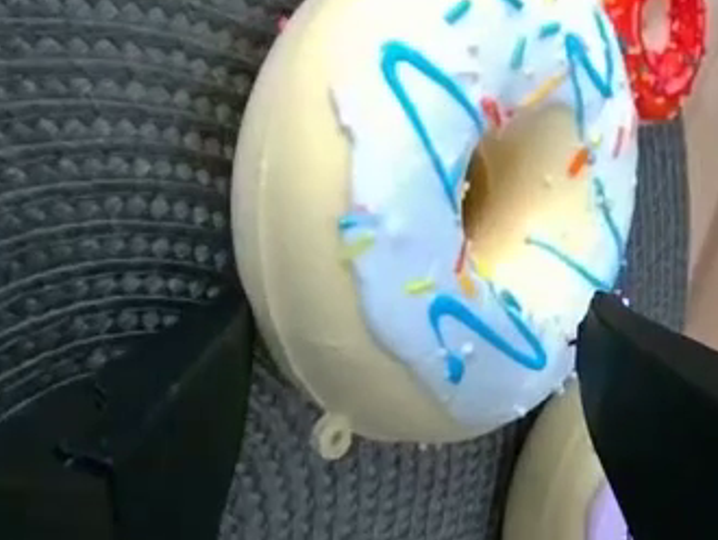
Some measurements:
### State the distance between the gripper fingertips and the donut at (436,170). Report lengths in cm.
About 3 cm.

